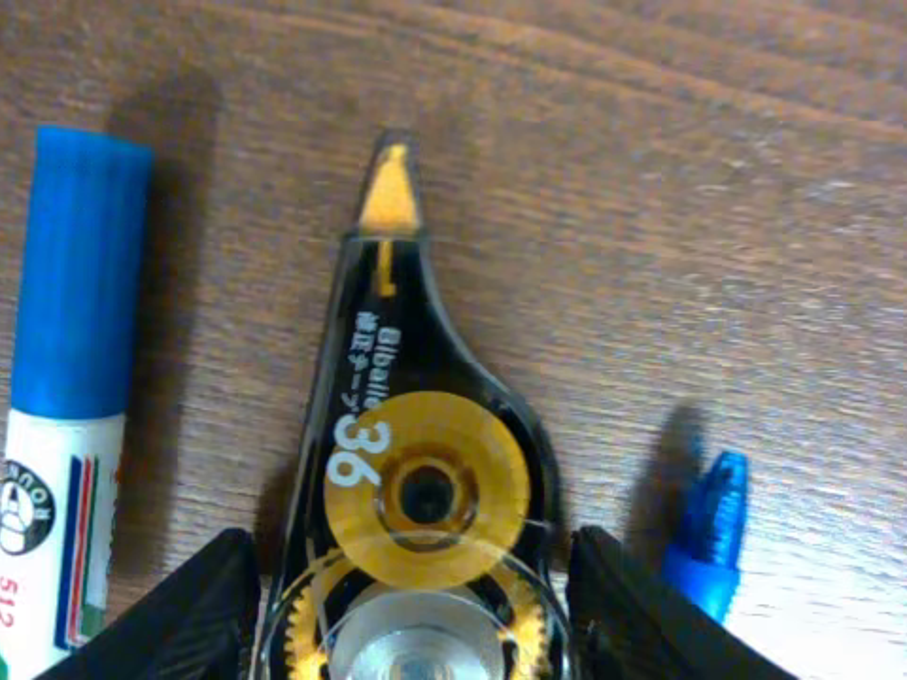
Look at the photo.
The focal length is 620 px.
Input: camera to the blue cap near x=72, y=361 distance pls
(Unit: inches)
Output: 3.3 in
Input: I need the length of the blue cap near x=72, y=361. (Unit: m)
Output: 0.038 m
